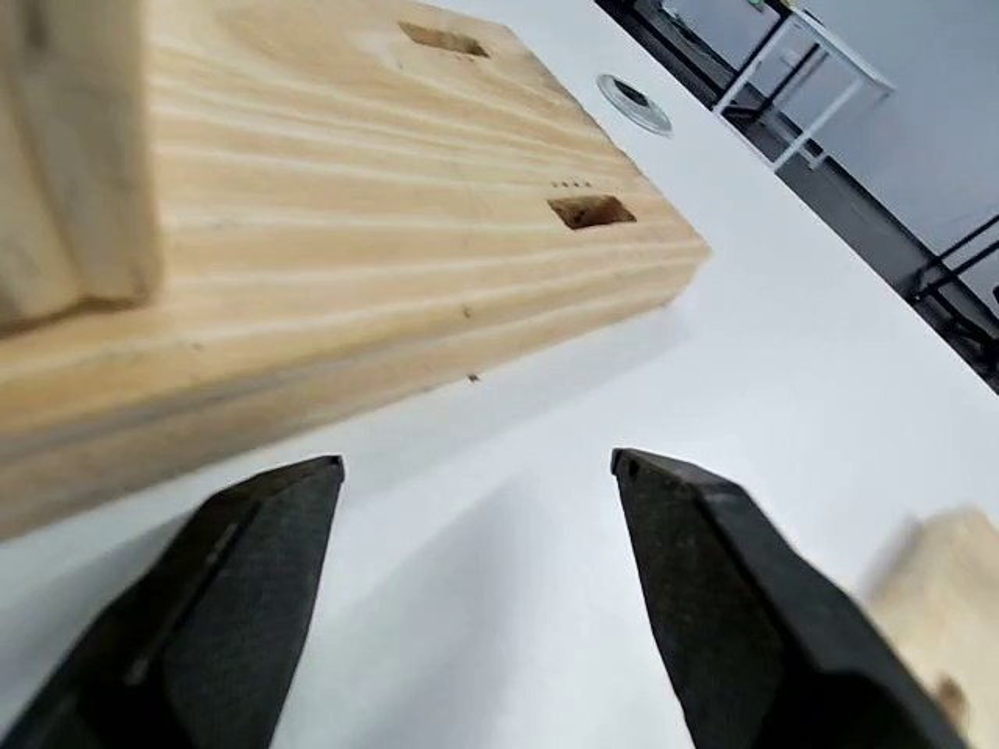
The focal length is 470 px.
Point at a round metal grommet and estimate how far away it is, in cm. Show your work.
Pixel: (622, 94)
Edge pixels: (598, 77), (671, 132)
Span in pixels = sqrt((671 - 598)^2 + (132 - 77)^2) = 91 px
True span ≈ 6.8 cm
Distance = focal length * true span / span in pixels = 470 * 6.8 / 91 = 35.1 cm
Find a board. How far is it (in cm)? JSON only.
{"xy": [397, 214], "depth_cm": 12.2}
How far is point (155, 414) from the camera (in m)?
0.078
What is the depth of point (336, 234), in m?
0.108
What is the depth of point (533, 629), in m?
0.117
